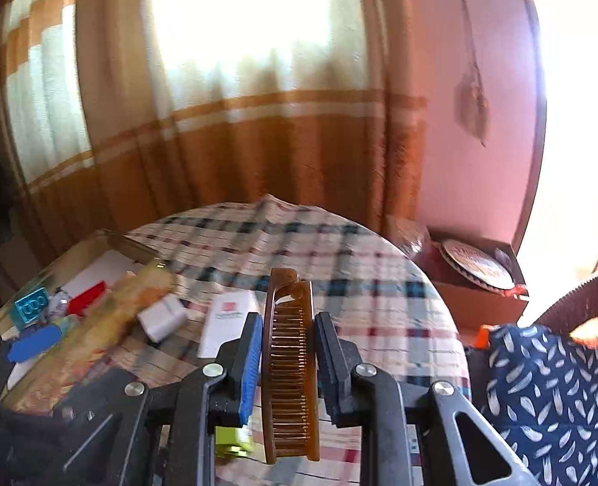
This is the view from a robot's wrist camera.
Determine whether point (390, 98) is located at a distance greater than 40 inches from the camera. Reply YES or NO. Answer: NO
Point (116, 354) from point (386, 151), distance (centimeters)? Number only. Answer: 60.2
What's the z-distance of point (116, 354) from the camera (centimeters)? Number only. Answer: 20.6
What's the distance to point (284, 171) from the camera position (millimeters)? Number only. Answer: 645
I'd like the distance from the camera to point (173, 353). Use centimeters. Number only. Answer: 21.1
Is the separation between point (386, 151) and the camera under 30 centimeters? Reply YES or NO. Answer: NO
